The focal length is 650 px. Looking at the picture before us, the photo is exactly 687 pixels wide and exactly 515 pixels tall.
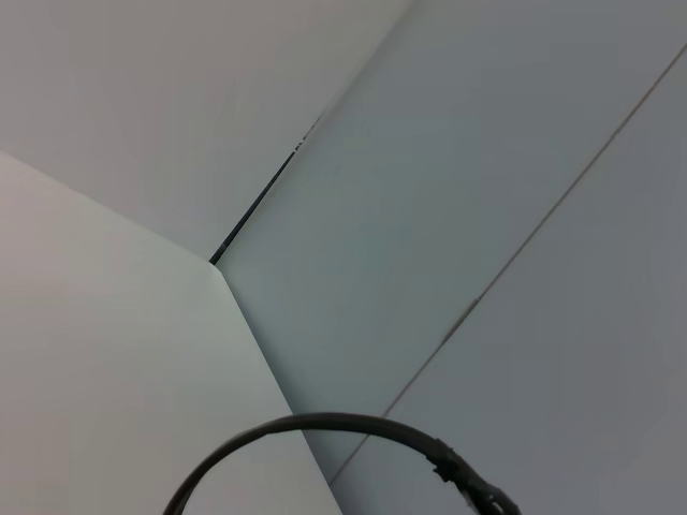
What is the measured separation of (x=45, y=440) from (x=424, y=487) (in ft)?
0.883

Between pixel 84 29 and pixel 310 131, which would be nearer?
pixel 84 29

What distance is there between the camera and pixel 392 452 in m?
0.531

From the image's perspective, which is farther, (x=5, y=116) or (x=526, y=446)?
(x=5, y=116)

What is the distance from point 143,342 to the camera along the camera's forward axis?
54.6 cm

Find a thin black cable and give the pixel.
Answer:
(344,422)

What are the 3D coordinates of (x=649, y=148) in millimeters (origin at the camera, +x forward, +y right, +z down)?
(482, 220, -81)

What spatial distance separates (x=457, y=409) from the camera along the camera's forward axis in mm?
503

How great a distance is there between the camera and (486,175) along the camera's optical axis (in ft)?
1.939

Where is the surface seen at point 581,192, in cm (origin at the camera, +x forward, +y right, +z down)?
(50.9, 18.0, -5.2)

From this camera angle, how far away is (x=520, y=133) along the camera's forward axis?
0.584 meters

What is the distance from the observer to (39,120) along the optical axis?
70.0 centimetres

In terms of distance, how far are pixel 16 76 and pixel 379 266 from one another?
419 millimetres

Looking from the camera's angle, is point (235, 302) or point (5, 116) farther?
point (235, 302)

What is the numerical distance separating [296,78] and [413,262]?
0.313 m

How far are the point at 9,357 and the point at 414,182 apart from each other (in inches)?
15.67

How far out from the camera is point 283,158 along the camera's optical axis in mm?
835

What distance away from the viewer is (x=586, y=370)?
441 mm
